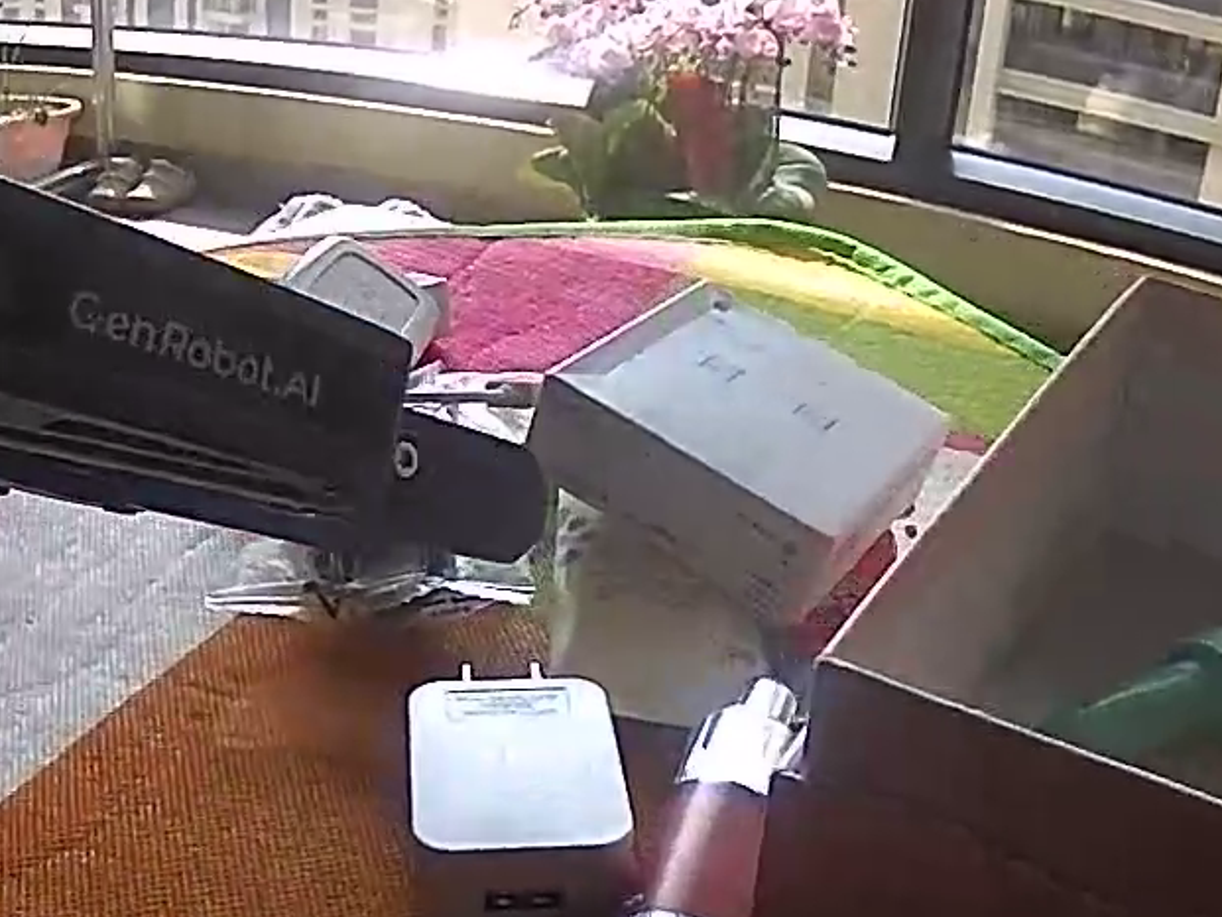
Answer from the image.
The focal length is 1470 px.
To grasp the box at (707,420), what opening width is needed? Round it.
0.07 m
